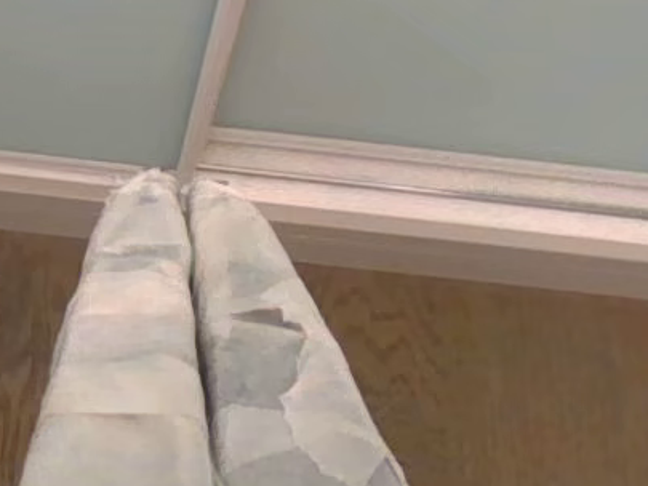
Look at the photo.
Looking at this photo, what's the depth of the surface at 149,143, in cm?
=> Approx. 71.3 cm
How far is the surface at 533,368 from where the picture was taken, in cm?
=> Approx. 87.0 cm
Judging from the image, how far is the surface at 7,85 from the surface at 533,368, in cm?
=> Approx. 47.3 cm
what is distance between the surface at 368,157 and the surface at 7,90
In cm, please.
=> Approx. 25.3 cm
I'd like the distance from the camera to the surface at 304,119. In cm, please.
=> Approx. 69.4 cm
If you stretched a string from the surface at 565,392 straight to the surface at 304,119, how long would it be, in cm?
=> Approx. 33.1 cm
